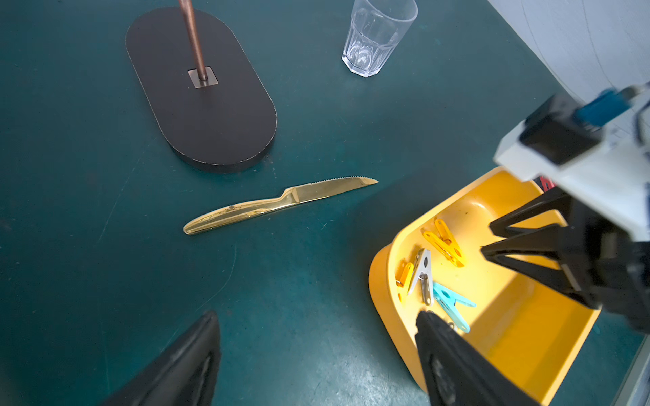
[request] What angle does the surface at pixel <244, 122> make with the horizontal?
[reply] 2 deg
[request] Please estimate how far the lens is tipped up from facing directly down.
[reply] 26 deg
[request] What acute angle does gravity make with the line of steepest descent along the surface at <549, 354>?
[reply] 3 deg
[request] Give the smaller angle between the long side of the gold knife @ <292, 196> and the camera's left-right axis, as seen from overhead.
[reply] 21 deg
